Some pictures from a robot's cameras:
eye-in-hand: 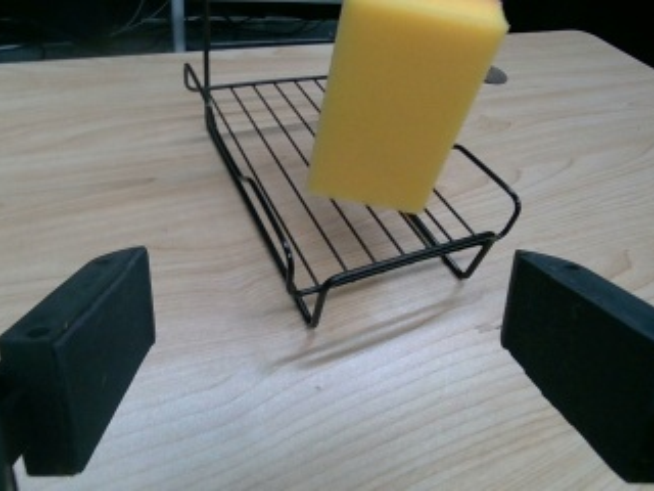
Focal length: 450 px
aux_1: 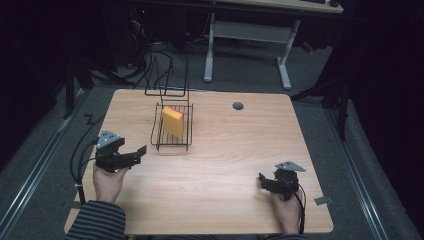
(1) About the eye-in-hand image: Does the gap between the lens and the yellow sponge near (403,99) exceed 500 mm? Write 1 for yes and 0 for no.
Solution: 0
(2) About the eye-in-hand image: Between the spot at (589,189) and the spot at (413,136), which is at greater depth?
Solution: spot at (589,189)
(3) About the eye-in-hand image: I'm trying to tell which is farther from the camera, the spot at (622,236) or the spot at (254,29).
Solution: spot at (254,29)
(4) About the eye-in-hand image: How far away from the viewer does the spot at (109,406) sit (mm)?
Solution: 75
